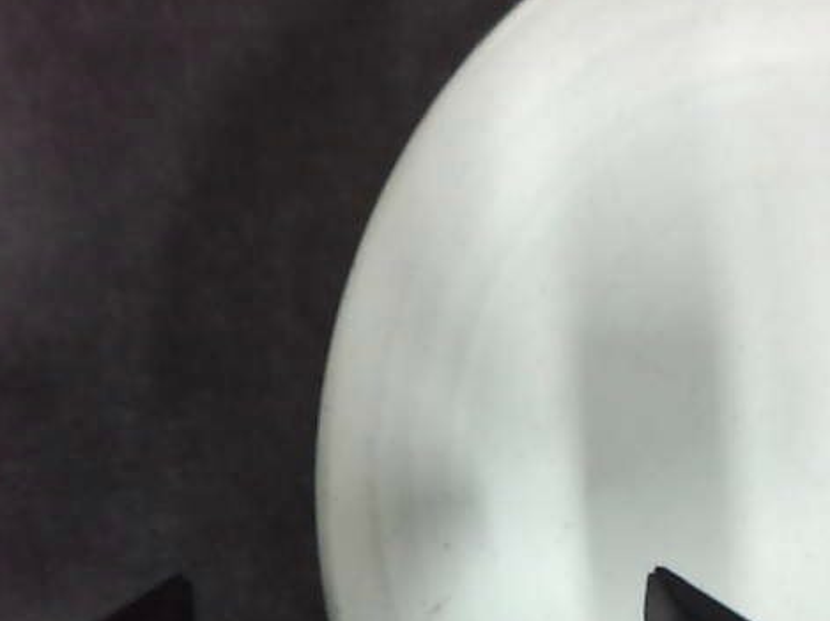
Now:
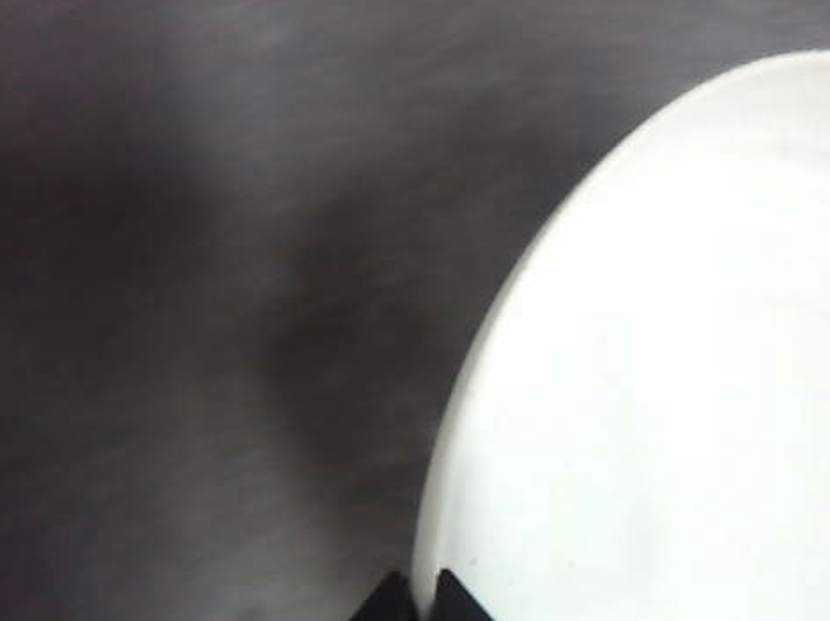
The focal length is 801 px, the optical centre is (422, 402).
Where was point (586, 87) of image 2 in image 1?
out of view
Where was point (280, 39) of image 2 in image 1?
out of view
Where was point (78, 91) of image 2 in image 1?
out of view
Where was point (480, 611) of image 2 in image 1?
on the gripper
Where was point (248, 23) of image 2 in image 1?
out of view
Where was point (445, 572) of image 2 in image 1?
on the gripper
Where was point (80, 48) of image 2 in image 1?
out of view
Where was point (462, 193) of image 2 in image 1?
out of view
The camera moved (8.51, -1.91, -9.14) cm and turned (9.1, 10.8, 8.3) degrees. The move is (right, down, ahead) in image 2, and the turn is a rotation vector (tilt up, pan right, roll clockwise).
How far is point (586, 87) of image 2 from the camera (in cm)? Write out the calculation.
Match in image 1: out of view, so can't triangulate
Depth ≈ 32.7 cm
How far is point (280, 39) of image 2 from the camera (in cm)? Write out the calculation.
Match in image 1: out of view, so can't triangulate
Depth ≈ 28.7 cm
